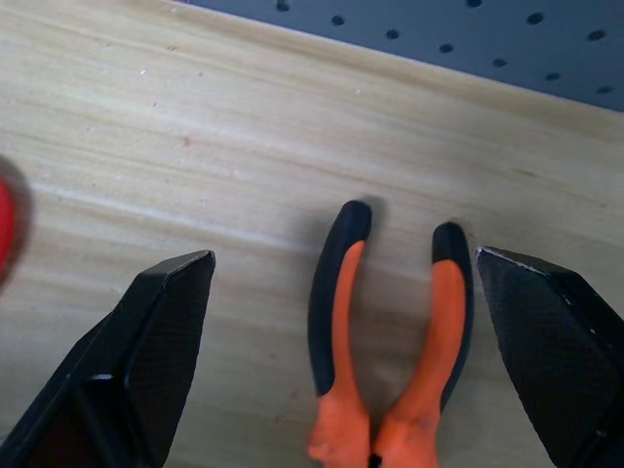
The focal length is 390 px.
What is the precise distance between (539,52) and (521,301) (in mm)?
128

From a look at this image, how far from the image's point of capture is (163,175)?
15.2cm

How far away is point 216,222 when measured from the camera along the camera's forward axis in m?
0.150

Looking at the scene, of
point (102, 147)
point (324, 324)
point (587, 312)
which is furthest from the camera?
point (102, 147)

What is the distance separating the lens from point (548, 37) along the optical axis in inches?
6.00

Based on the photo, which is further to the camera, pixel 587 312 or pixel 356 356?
pixel 356 356

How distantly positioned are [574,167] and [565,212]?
2.3 centimetres

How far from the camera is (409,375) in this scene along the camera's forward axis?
14.0 centimetres

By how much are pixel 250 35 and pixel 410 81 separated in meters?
0.076

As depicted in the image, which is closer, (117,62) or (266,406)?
(266,406)

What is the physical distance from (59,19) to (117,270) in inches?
4.48

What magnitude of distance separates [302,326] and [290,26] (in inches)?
5.15

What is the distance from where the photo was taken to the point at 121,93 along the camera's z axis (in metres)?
0.159

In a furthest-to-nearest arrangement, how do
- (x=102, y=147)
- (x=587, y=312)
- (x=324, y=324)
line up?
(x=102, y=147) → (x=324, y=324) → (x=587, y=312)

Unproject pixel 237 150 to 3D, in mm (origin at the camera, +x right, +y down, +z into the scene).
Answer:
(-30, -33, 158)

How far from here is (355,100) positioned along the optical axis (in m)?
0.171

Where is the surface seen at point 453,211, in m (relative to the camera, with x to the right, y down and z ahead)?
(0.060, -0.008, 0.161)

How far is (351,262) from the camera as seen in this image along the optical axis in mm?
133

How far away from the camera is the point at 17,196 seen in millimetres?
143

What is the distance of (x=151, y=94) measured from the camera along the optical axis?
160 mm

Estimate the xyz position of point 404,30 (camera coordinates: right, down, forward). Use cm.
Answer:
(4.0, -8.5, 16.4)

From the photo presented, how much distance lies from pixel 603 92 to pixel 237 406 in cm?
20.4

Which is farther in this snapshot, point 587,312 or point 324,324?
point 324,324
